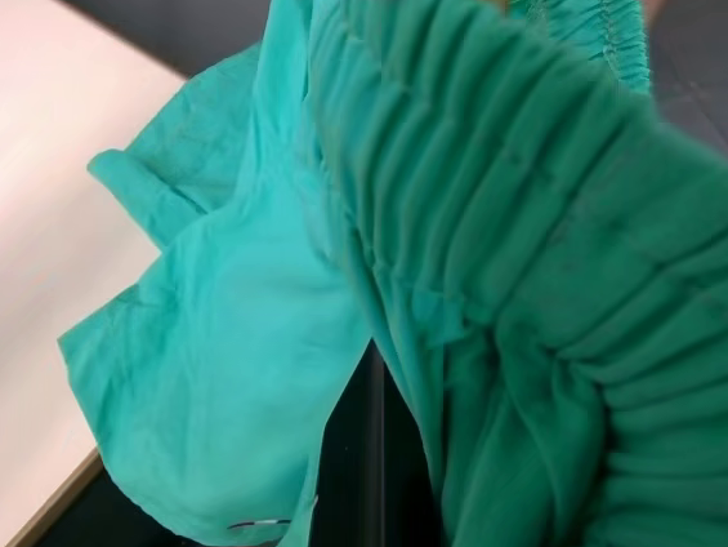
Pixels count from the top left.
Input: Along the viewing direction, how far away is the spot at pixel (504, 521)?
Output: About 6.1cm
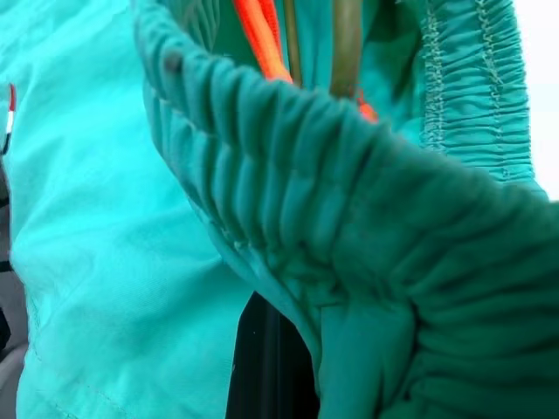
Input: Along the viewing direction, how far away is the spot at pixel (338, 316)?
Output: About 6.4cm
